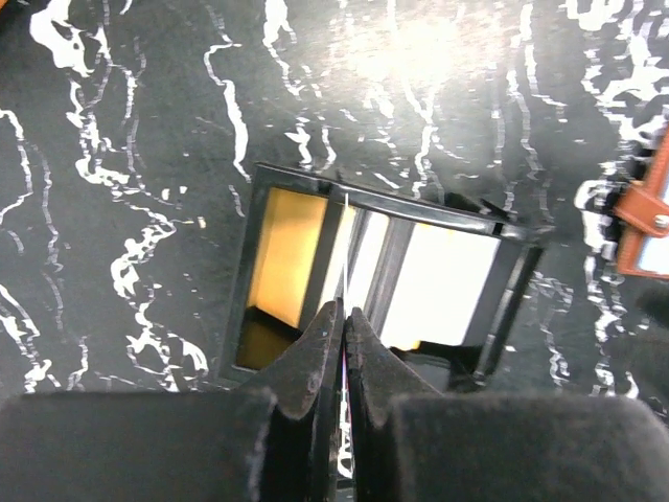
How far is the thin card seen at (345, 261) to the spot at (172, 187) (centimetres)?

Roughly 12.2 centimeters

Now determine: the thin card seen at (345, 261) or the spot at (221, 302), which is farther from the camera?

The spot at (221, 302)

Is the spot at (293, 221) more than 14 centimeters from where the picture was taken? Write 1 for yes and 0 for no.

1

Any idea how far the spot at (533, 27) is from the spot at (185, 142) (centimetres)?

Roughly 22.3 centimeters

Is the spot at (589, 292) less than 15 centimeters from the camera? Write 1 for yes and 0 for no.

0

